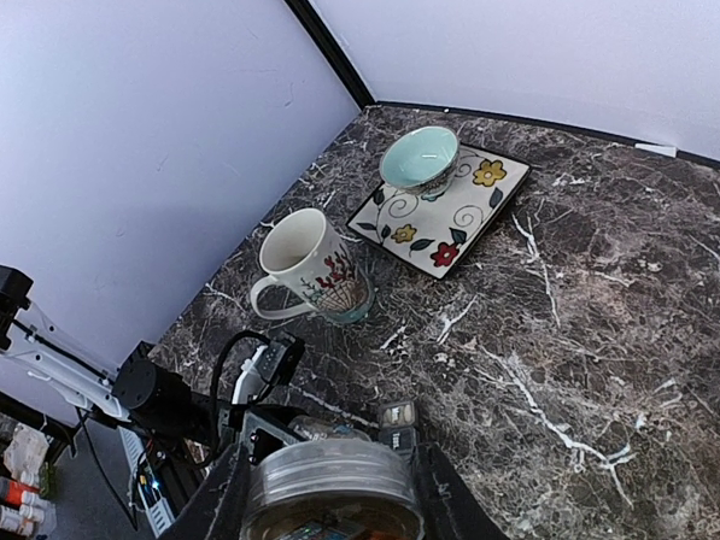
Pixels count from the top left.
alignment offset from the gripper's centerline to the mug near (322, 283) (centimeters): 1.1 left, then 14.3 down
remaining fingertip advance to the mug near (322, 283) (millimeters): 342
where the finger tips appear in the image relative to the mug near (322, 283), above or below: below
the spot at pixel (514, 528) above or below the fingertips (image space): below
